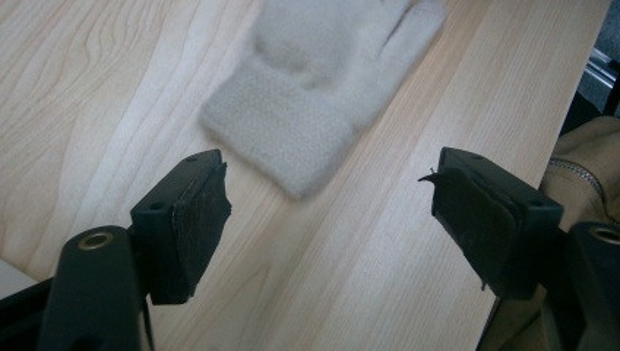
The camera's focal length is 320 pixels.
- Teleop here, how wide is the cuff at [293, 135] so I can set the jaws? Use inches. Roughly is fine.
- 2 inches.
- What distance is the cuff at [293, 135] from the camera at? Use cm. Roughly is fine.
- 17 centimetres.
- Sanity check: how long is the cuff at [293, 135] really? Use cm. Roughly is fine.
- 8 centimetres.
